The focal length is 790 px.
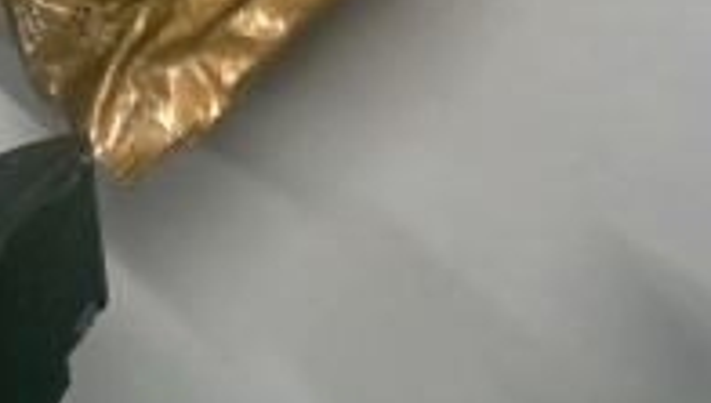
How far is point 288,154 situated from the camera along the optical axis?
0.142 metres

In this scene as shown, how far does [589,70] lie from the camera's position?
0.464ft

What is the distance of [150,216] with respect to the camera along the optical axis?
140 mm

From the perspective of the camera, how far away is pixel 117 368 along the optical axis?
131 mm

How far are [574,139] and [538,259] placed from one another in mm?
23

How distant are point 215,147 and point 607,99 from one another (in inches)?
2.80

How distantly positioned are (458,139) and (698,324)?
4.9cm

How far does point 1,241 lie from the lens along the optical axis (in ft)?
0.233

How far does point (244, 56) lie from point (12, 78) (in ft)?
0.206

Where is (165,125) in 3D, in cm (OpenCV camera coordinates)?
(-2.7, -1.1, 11.2)

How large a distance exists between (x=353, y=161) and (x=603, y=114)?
45 mm

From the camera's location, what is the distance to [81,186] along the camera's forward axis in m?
0.085

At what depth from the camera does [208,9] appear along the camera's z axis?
11.8 centimetres

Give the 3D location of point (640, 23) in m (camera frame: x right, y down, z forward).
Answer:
(0.054, -0.033, 0.144)

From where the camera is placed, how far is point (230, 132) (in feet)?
0.474

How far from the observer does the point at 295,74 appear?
0.147m

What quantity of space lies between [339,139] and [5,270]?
0.254ft

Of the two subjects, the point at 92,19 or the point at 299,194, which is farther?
the point at 299,194

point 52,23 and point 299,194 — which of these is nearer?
point 52,23

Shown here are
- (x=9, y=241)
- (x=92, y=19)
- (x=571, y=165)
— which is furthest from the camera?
(x=571, y=165)

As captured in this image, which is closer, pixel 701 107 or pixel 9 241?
pixel 9 241

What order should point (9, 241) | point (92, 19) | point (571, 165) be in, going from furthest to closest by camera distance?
point (571, 165) > point (92, 19) > point (9, 241)

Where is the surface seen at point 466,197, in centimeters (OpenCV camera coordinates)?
(1.9, -0.1, 13.5)
